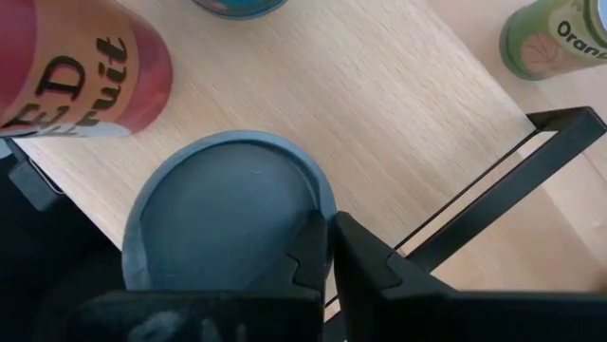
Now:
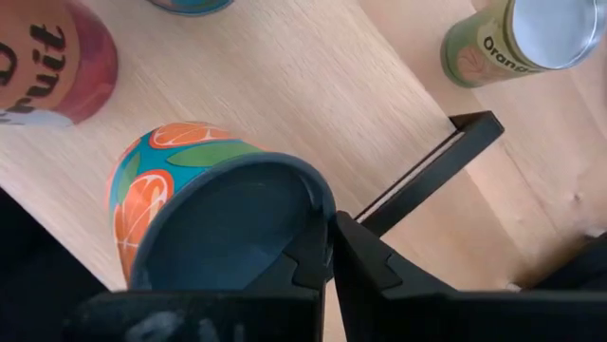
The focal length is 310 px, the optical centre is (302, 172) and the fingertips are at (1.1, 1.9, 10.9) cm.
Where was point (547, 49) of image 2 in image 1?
out of view
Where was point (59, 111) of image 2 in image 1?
[120, 123]
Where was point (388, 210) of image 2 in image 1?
[465, 220]
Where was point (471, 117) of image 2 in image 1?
[558, 114]
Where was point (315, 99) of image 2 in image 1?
[374, 100]
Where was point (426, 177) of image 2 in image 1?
[510, 183]
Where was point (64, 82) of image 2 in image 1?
[124, 93]
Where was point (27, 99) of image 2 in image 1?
[92, 112]
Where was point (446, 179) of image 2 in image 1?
[535, 185]
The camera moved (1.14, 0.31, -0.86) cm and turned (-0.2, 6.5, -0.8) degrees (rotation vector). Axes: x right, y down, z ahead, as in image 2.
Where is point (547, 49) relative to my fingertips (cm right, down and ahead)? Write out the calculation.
Match in image 1: out of view, so can't triangulate
Estimated depth ≈ 21.1 cm
Right of the camera ≈ 17.0 cm
Down from the camera ≈ -8.5 cm
From the fingertips = (right, down, depth) - fingertips = (17.0, -8.5, 21.1) - (1.1, 1.9, 10.9) = (15.9, -10.4, 10.2) cm
Between the fingers? no
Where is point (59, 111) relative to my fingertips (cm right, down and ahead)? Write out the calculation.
Match in image 1: (120, 123)
Lens distortion: small, but the shift is too small to rely on once the turn is undone
Estimated depth ≈ 12.9 cm
Right of the camera ≈ -10.3 cm
Down from the camera ≈ -2.6 cm
From the fingertips = (right, down, depth) - fingertips = (-10.3, -2.6, 12.9) - (1.1, 1.9, 10.9) = (-11.4, -4.5, 2.0) cm
Between the fingers? no
